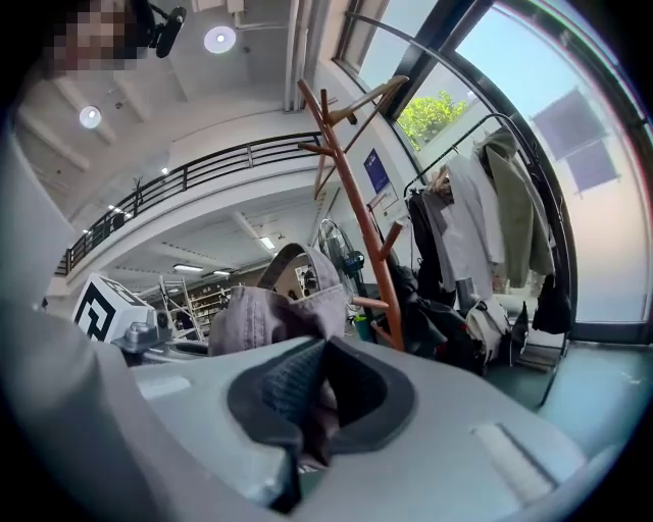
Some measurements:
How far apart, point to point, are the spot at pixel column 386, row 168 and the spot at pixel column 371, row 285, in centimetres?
Roughly 126.7 centimetres in a straight line.
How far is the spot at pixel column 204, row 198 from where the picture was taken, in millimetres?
Around 1791 millimetres.
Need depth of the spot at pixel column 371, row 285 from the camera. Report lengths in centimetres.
Somewhere near 167.5 centimetres.
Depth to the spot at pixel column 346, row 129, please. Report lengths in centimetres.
Looks like 175.1 centimetres.
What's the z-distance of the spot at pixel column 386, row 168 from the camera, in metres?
It's roughly 1.392 metres from the lens.
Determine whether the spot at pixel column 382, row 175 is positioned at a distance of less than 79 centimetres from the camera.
no
